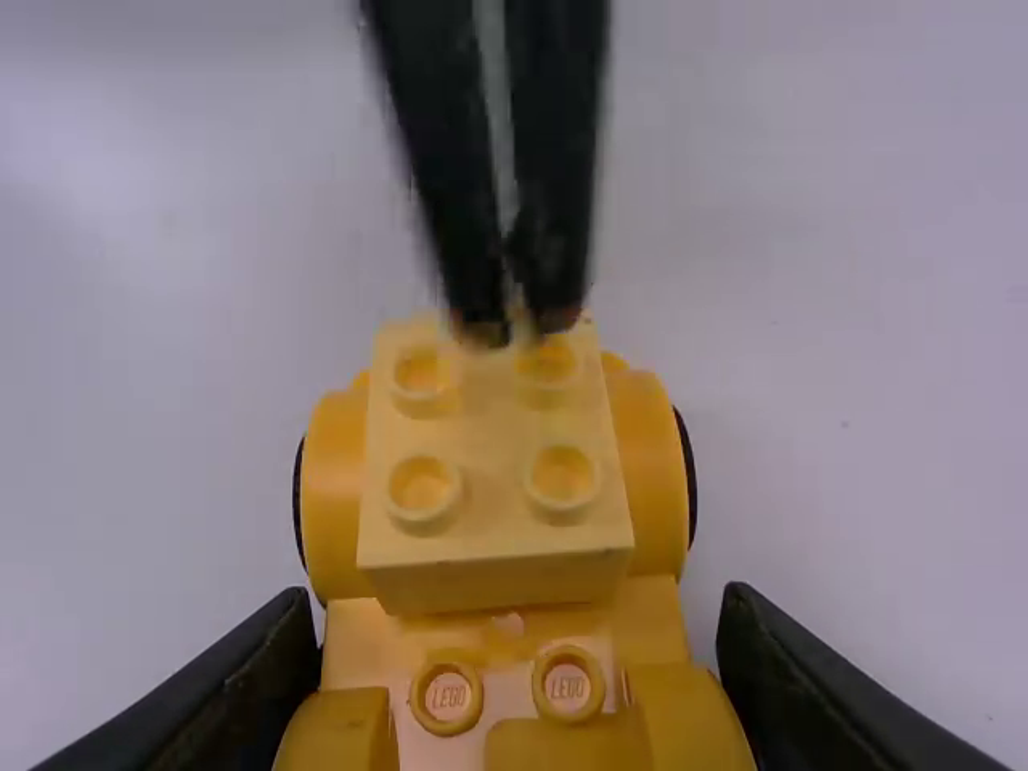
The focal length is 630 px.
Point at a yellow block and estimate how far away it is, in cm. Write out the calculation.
Location: (493, 505)
Opposite edges: (367, 465), (620, 465)
Size in the image = 620 - 367 = 253 px
Real size ~ 3.2 cm
Depth = focal length * real size / size in the image = 630 * 3.2 / 253 = 8.0 cm
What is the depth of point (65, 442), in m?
0.13
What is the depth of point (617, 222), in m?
0.16
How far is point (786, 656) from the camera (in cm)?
7.1
